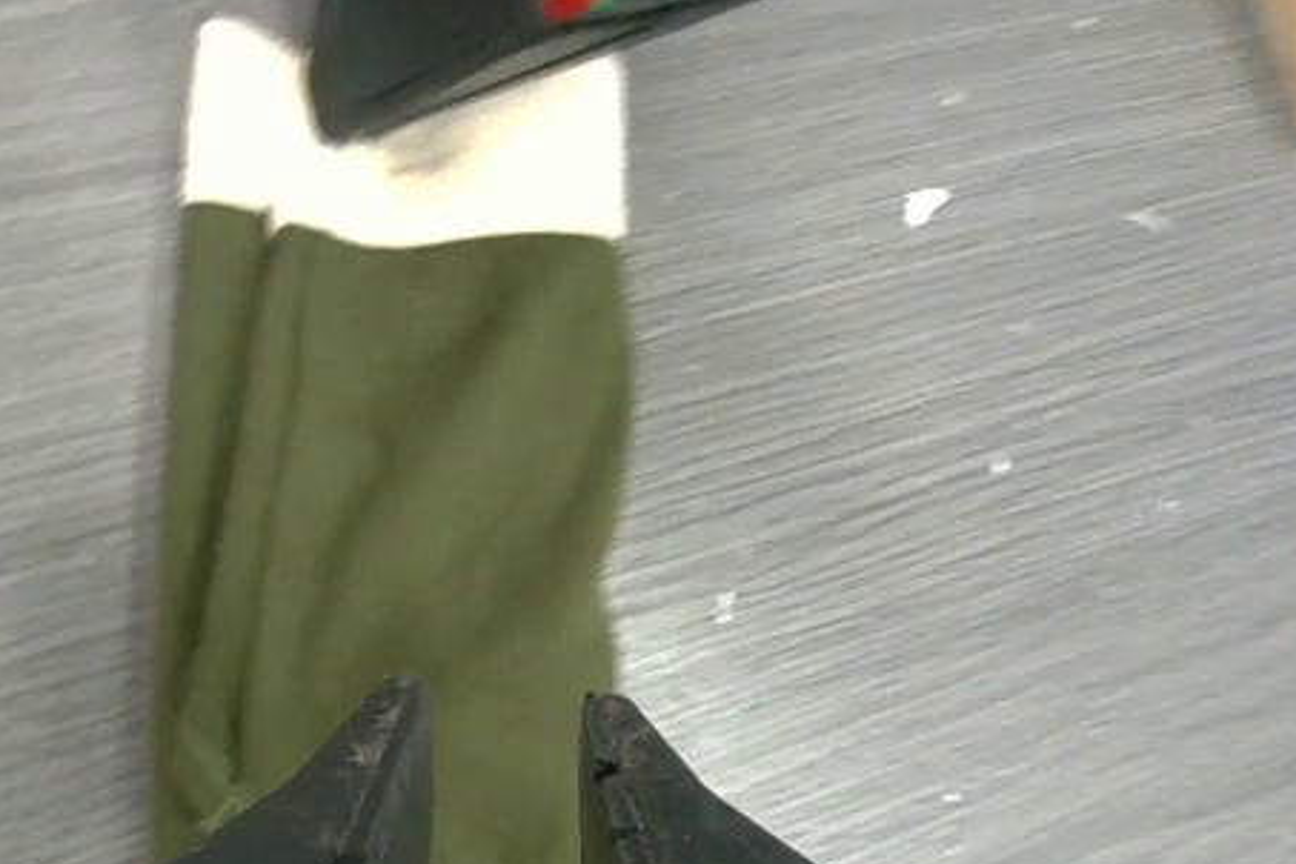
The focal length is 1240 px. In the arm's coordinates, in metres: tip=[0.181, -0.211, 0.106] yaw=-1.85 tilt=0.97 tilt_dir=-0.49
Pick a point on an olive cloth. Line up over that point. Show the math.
Olive cloth: pixel (399, 396)
Spot straight below the gripper: (358, 692)
Offset right in the picture ≈ 0.007 m
Offset up in the picture ≈ 0.059 m
Picture right, in the arm's axes = (cos(yaw), sin(yaw)) = (cos(-1.85), sin(-1.85)) = (-0.276, -0.961)
Picture up, in the arm's axes = (-sin(yaw), cos(yaw)) = (0.961, -0.276)
Move = offset right × picture right + offset up × picture up = 0.007 × (-0.276, -0.961) + 0.059 × (0.961, -0.276) = (0.055, -0.023) m
Goal = tip + move = (0.181, -0.211) + (0.055, -0.023) = (0.236, -0.234) m
Length of the move = √(0.055² + (-0.023)²) = 0.060 m
Lined up to begin with (within 0.02 m)? 0.060 ≥ 0.02, so no
